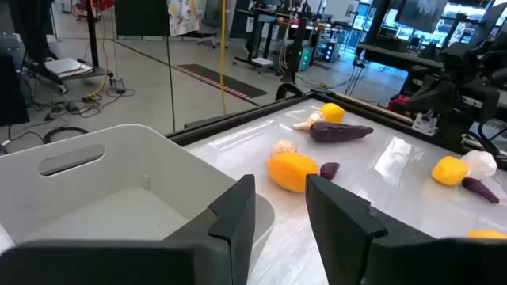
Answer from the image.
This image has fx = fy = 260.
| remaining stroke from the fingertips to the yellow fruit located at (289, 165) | 9 in. |
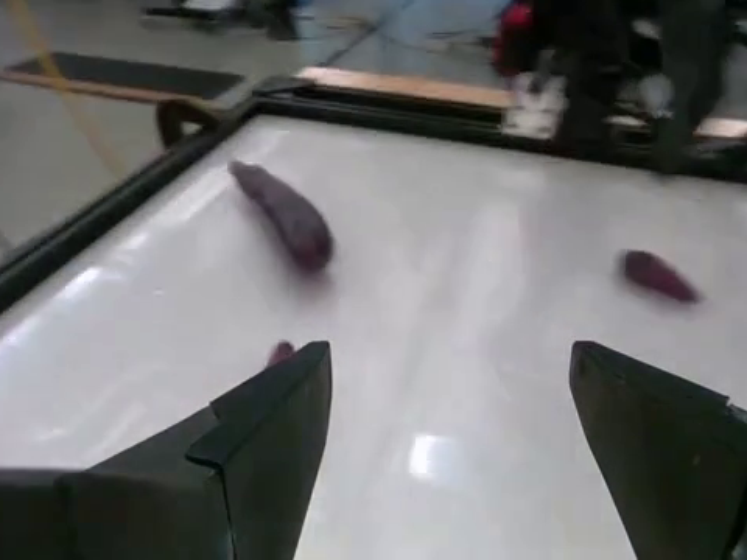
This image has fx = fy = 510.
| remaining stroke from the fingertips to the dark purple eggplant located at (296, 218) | 10 in. |
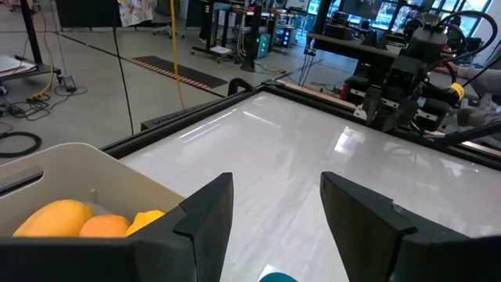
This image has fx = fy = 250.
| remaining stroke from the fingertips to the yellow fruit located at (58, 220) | 4 in. |
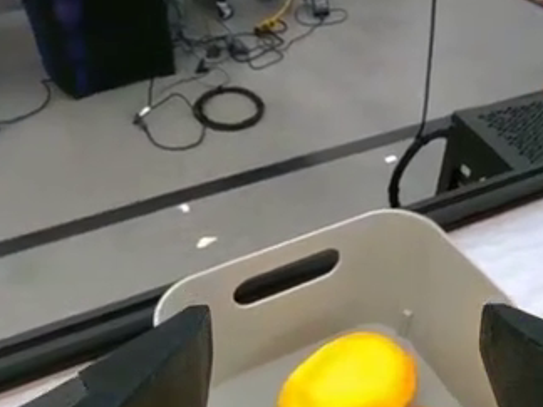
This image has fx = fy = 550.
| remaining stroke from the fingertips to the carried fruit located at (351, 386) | 4 in. |
